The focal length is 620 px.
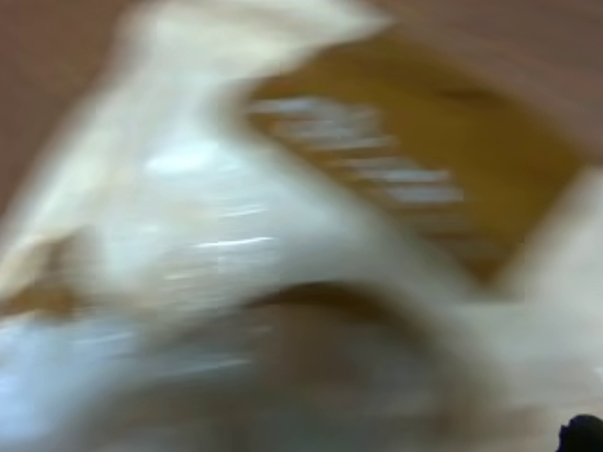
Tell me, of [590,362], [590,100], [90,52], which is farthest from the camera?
[90,52]

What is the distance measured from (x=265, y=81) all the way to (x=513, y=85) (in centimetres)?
6.5

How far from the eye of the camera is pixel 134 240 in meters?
0.152

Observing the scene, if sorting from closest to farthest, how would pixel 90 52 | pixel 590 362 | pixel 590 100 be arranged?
pixel 590 362 → pixel 590 100 → pixel 90 52

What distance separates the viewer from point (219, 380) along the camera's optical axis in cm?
14.5

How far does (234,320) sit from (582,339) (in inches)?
3.11

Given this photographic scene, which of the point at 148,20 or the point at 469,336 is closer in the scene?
the point at 469,336

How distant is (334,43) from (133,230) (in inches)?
2.96

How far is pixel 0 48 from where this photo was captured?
18.5cm

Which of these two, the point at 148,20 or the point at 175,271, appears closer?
the point at 175,271

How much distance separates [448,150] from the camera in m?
0.155

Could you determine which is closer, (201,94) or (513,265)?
(513,265)

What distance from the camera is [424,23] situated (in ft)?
0.569

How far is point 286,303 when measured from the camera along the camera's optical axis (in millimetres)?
148

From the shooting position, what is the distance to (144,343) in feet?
0.477

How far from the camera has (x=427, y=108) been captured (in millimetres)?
160

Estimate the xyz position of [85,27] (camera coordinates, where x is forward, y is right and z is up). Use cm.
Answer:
(18.5, -6.6, 6.0)

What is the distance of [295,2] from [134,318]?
10.0 cm

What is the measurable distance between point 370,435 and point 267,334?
0.032m

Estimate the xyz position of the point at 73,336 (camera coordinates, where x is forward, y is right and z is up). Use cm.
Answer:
(14.6, -5.4, -2.6)

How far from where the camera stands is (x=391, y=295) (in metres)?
0.146

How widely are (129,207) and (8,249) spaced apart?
1.41 inches

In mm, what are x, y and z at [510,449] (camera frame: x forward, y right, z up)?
(136, 45, -48)
